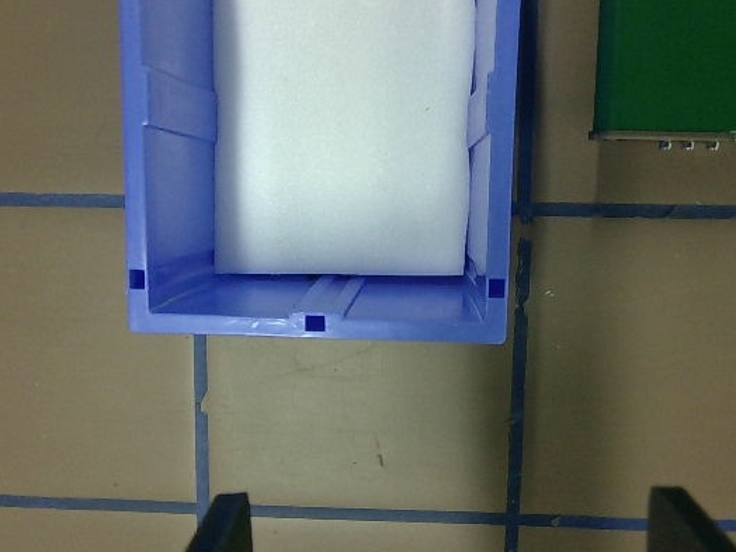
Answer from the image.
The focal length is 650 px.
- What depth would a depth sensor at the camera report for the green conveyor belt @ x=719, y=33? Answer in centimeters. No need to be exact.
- 37 centimetres
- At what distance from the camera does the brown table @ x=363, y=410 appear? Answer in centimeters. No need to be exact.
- 50 centimetres
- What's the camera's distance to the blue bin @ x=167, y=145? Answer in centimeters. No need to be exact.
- 37 centimetres
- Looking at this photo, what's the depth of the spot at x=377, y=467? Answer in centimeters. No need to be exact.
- 50 centimetres
